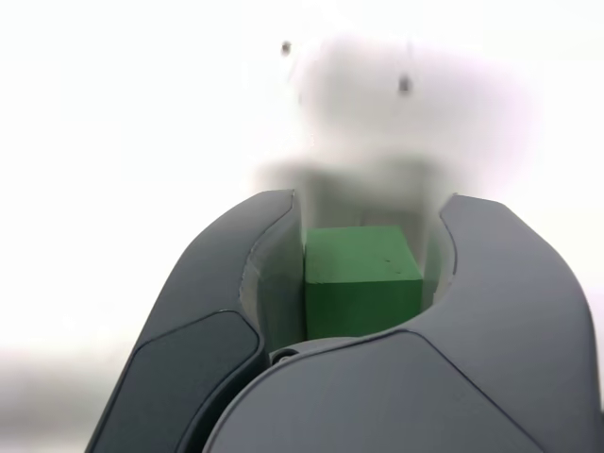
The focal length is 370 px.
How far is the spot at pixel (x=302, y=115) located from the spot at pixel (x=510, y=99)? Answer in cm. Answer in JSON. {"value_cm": 9.8}
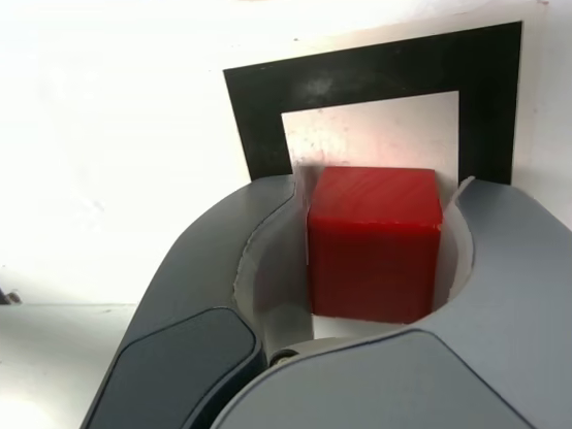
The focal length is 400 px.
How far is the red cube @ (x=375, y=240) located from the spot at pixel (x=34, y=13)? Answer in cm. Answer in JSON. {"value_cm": 14.7}
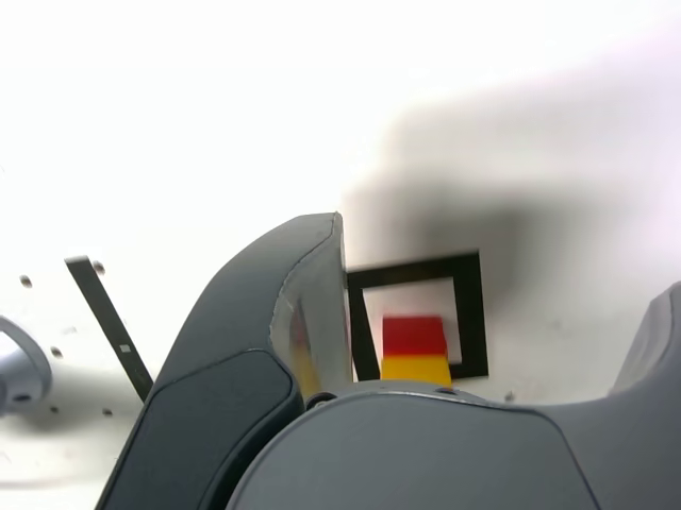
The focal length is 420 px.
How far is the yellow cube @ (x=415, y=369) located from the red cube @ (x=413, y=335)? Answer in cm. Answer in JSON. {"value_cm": 2.9}
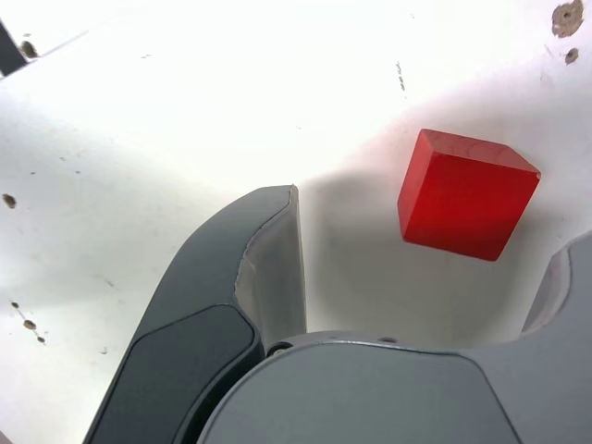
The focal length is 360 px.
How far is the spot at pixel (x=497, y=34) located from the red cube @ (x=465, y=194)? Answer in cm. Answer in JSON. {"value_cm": 6.9}
